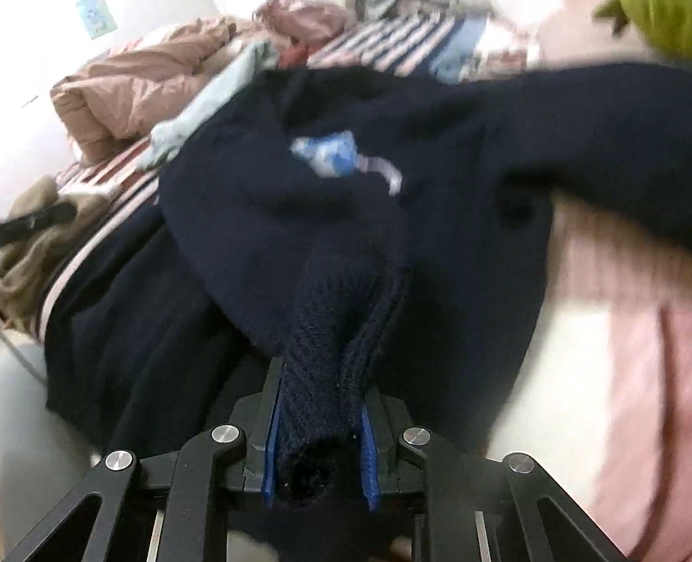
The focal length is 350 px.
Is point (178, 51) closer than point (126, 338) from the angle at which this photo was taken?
No

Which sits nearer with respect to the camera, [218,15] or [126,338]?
[126,338]

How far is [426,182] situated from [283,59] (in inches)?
14.20

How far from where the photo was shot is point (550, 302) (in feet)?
0.531

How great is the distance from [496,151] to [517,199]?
5.3 centimetres

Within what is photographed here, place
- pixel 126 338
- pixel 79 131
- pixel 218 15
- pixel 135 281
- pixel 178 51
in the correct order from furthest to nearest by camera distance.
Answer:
1. pixel 218 15
2. pixel 178 51
3. pixel 79 131
4. pixel 135 281
5. pixel 126 338

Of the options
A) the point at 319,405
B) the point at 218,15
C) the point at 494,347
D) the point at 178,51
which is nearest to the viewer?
the point at 319,405

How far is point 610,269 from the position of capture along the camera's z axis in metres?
0.154

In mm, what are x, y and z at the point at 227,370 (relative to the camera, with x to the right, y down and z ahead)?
(-72, 55, 199)

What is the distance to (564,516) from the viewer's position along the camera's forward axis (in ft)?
0.159

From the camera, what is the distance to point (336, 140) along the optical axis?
0.332 m

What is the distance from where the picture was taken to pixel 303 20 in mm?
895

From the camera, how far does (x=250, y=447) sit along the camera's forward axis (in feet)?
0.242

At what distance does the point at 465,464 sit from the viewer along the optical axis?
72 mm

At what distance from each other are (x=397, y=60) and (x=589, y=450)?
0.713 metres

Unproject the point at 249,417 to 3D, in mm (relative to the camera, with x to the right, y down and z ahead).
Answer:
(-25, 37, 86)

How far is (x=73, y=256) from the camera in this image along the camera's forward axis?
0.392m

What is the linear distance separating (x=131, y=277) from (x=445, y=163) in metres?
0.289

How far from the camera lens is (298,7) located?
86.3cm

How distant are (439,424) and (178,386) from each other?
14.9cm

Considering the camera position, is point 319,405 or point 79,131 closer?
point 319,405

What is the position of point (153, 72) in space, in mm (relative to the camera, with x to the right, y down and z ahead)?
(-531, -598, 749)

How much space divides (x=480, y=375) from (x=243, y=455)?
0.380 ft
